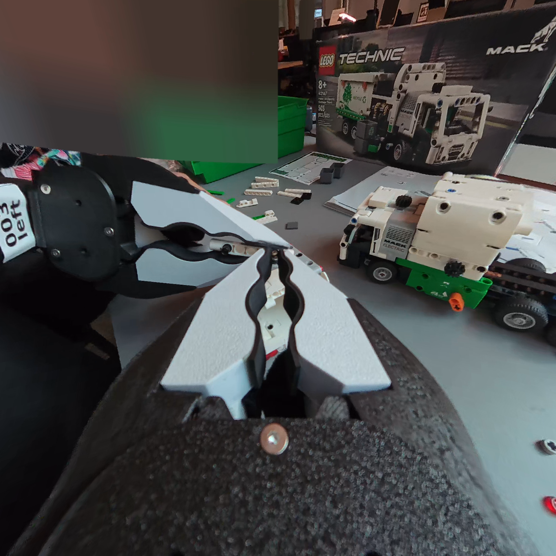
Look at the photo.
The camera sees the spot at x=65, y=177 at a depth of 5.5 in.
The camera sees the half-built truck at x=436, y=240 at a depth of 7.4 in.
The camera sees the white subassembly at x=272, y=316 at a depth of 8.7 in.
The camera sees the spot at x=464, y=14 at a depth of 75.7 in.
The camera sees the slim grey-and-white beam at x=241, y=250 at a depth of 6.1 in.
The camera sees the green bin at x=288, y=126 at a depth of 20.6 in.
